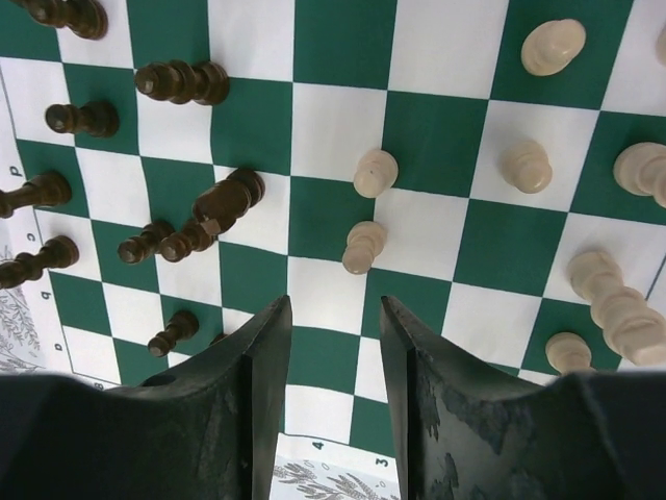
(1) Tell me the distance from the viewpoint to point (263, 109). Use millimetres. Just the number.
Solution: 167
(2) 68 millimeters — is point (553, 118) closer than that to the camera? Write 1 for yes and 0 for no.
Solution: 0
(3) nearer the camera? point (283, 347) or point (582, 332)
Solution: point (283, 347)
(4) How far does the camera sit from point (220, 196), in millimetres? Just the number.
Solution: 156
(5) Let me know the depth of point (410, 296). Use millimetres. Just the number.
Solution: 183
